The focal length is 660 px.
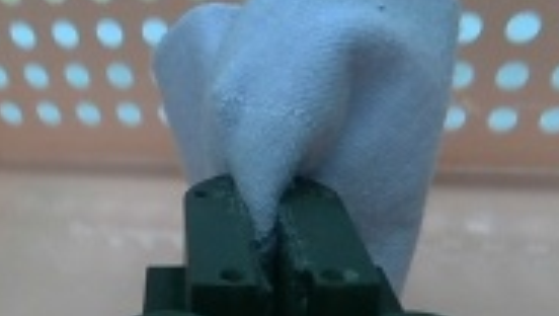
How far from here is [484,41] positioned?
0.196m

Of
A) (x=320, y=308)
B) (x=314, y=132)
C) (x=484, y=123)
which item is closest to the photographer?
(x=320, y=308)

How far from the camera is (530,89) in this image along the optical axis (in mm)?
204

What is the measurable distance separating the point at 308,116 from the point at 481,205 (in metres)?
0.129

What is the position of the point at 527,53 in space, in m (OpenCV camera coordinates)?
(0.069, -0.029, 0.197)

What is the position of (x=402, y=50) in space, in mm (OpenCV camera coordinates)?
(18, -16, 102)

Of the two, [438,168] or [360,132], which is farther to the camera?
[438,168]

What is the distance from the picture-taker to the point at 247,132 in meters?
0.101

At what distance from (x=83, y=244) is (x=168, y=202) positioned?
0.104 ft

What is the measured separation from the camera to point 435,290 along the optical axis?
0.623ft

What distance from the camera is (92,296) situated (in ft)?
0.635

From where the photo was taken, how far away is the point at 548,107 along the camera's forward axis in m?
0.207

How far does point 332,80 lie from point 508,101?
0.123 m

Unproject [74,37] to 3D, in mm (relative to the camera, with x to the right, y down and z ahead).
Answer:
(-65, -38, 206)

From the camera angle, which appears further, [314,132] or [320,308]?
[314,132]

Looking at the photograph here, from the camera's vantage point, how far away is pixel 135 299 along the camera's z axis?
19.2cm

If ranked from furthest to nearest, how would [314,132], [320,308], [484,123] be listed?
[484,123] → [314,132] → [320,308]

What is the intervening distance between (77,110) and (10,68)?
2.6 cm

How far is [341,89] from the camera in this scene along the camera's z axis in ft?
0.331

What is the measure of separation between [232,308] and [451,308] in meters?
0.123

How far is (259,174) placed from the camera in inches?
3.95
